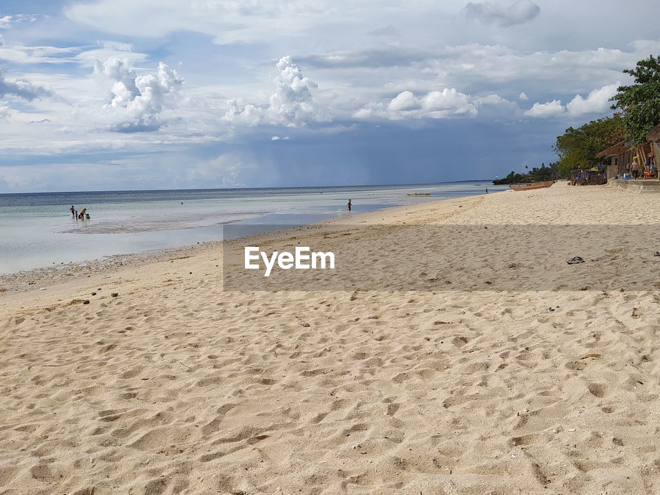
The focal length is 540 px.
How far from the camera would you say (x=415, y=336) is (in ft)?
17.2

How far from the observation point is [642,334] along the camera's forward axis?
4639 millimetres

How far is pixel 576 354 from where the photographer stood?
436 cm

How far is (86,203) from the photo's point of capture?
77.8 metres

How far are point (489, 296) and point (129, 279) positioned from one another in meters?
8.47

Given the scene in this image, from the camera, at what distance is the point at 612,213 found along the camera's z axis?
1431 cm

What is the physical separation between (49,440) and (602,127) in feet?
164

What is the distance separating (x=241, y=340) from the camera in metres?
5.49

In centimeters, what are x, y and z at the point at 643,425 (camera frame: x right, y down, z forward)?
(187, 106, 315)

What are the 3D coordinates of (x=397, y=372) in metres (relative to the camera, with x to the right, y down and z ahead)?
(0.55, 1.02, 4.36)

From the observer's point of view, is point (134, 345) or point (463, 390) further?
point (134, 345)

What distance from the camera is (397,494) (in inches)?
105

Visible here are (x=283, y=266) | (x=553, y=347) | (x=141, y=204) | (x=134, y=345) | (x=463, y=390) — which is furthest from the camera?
(x=141, y=204)

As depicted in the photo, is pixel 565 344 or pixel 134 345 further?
pixel 134 345

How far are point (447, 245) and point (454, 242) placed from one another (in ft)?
1.20

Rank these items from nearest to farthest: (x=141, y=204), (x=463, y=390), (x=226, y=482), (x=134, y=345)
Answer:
(x=226, y=482)
(x=463, y=390)
(x=134, y=345)
(x=141, y=204)

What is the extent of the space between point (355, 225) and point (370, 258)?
1097 cm

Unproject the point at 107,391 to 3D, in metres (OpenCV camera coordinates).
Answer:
(-1.78, 1.15, 4.34)

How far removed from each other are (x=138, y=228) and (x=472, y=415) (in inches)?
1069

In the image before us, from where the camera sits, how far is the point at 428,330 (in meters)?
5.40

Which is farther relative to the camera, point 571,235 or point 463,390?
point 571,235

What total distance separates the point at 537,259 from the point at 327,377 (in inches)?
209

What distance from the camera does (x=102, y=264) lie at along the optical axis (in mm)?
15556
